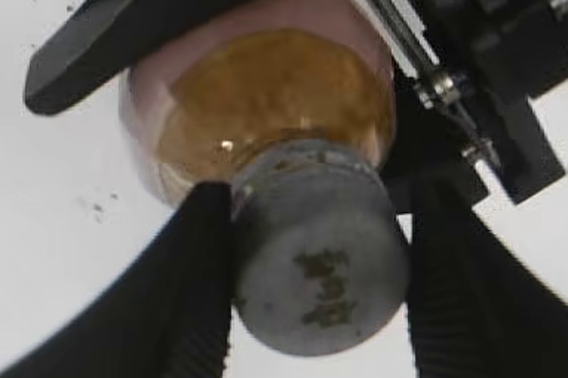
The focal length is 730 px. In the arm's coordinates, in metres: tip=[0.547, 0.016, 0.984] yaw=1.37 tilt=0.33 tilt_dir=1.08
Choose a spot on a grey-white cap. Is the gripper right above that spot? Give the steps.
Grey-white cap: at (316, 269)
Going straight down, the gripper lands at: (324, 241)
Gap right in the image ≈ -0.005 m
Gap up in the image ≈ 0.006 m, after correcting for the viewing angle (in raw pixels, the point is below the landing spot)
Image right, in the arm's axes = (cos(yaw), sin(yaw)) = (cos(1.37), sin(1.37)) = (0.199, 0.980)
Image up, in the arm's axes = (-sin(yaw), cos(yaw)) = (-0.980, 0.199)
Move = gap right * image right + gap up * image up = -0.005 * (0.199, 0.980) + 0.006 * (-0.980, 0.199) = (-0.007, -0.004) m
Target = tip + move = (0.547, 0.016) + (-0.007, -0.004) = (0.540, 0.012) m
Distance to move = sqrt((-0.007)^2 + (-0.004)^2) = 0.008 m
Lined up (within 0.02 m)? 0.008 < 0.02, so yes
